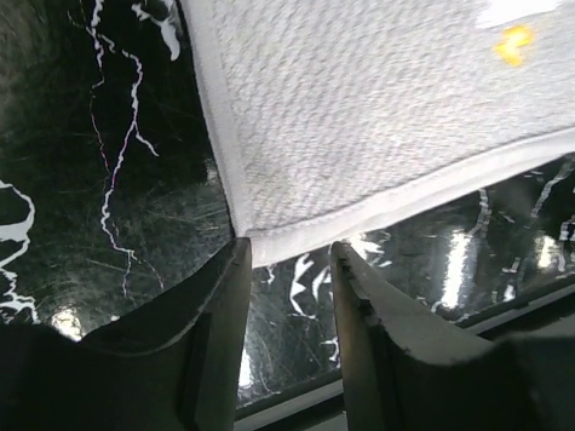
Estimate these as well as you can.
Question: Please tell me the depth of the spot at pixel (291, 423) as seen from the camera. Use cm.
Answer: 26.6 centimeters.

Question: I'd like to know the distance between the spot at pixel (473, 11) and the spot at pixel (251, 335). Use cm.
Answer: 16.2 centimeters.

Question: Could you tell me how far apart the spot at pixel (291, 423) and the spot at pixel (441, 45) really are in cm?
Answer: 21.0 centimeters.

Question: What distance is the spot at pixel (473, 11) from the camera at in cm?
Answer: 17.0 centimeters.

Question: How far away does the spot at pixel (441, 45) sit from the point where this was shot in cm?
Answer: 17.3 centimeters.

